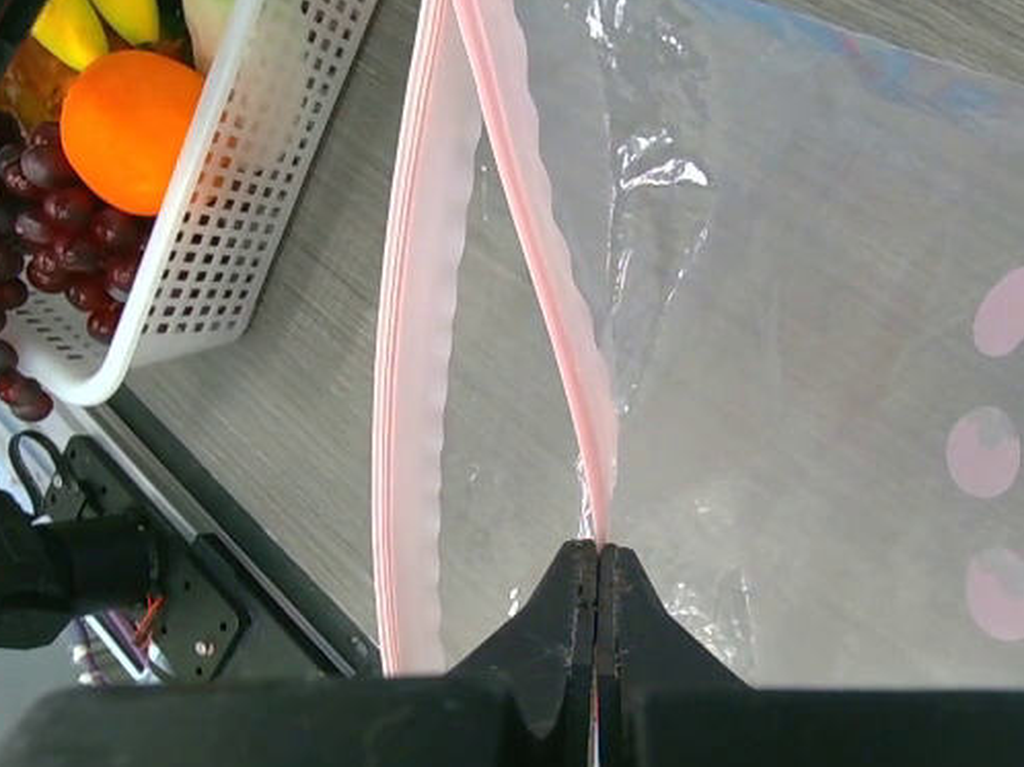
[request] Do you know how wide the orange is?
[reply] about 2 in
